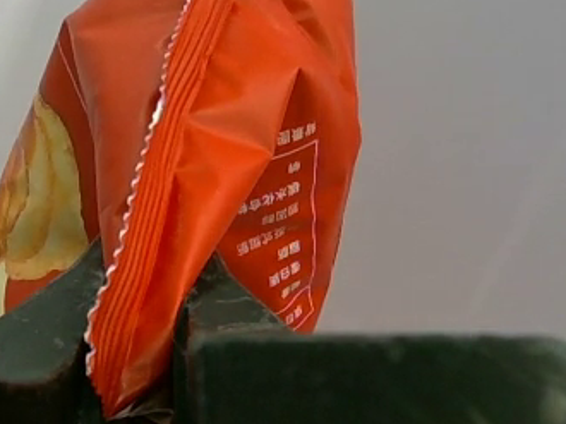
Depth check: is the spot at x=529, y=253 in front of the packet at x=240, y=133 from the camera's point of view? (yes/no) no
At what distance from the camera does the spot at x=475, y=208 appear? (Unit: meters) 0.63
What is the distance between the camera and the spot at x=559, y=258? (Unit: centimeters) 61
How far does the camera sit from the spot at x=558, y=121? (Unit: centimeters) 57
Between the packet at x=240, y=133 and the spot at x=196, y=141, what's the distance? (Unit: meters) 0.01
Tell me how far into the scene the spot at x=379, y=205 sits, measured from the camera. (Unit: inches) 26
